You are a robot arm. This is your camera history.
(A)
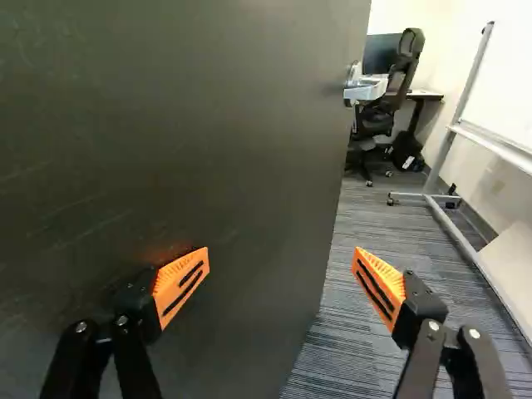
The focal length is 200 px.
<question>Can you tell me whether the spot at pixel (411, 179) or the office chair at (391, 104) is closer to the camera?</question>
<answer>office chair at (391, 104)</answer>
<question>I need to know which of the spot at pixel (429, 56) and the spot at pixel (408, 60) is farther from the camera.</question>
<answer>spot at pixel (429, 56)</answer>
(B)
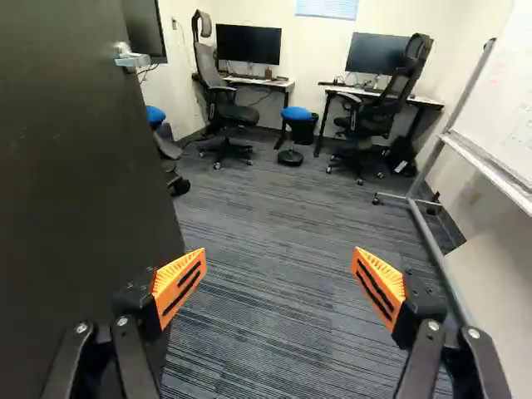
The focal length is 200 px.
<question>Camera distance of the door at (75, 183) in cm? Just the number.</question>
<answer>42.4</answer>
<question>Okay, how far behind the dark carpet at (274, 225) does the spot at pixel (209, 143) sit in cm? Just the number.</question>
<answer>117.3</answer>
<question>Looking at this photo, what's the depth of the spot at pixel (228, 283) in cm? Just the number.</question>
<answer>111.5</answer>
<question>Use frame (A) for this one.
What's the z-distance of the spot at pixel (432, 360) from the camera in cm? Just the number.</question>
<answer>8.6</answer>
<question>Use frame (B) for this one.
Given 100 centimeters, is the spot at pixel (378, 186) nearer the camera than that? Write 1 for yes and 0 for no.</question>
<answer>0</answer>
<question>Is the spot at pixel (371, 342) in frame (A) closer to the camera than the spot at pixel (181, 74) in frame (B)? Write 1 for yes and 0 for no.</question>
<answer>1</answer>
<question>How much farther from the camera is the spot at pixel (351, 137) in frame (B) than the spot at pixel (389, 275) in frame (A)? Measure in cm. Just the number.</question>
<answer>196.5</answer>
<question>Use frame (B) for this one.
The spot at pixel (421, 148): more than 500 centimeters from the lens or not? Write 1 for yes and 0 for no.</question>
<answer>0</answer>
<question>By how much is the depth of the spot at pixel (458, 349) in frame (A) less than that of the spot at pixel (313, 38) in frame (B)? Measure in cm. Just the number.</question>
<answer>229.8</answer>
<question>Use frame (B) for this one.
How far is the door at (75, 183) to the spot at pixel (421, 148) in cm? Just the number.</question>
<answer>296.7</answer>
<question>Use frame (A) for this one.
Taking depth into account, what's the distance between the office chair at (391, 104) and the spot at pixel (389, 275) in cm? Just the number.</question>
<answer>205.7</answer>
